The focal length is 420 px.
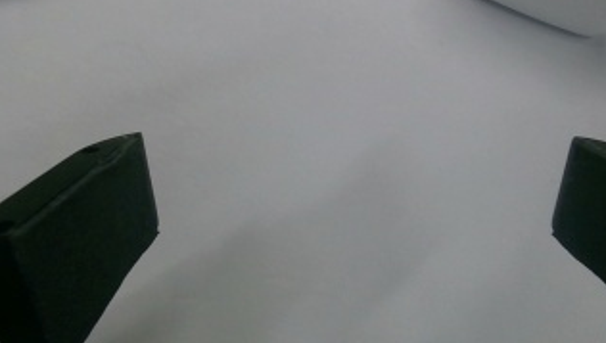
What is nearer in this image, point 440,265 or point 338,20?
point 440,265

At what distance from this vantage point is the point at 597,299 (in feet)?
0.520

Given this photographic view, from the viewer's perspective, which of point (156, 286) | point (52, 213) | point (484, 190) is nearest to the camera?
point (52, 213)

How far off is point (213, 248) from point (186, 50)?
0.083m

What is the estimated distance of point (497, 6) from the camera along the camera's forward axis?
23.7 cm

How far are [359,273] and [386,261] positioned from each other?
1.1 centimetres

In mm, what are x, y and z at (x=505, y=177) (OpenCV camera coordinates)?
(89, 3, 177)

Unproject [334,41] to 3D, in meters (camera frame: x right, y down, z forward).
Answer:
(0.015, -0.061, 0.192)

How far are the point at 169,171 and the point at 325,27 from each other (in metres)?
0.102

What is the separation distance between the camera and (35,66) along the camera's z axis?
15.1cm

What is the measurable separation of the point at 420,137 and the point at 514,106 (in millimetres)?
62

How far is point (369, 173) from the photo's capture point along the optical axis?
0.533 feet

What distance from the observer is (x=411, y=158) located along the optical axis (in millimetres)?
171

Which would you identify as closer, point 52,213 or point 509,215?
point 52,213

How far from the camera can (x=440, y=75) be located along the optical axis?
0.650 ft

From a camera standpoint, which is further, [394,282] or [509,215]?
[509,215]

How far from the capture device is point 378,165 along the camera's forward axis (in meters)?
0.165

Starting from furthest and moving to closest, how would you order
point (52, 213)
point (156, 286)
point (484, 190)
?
point (484, 190)
point (156, 286)
point (52, 213)

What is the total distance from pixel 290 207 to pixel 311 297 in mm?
32

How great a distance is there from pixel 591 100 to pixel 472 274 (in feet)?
0.455

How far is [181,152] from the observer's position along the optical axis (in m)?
0.148

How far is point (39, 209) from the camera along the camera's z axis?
63mm

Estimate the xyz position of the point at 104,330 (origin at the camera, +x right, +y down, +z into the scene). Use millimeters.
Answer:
(-54, 44, 118)
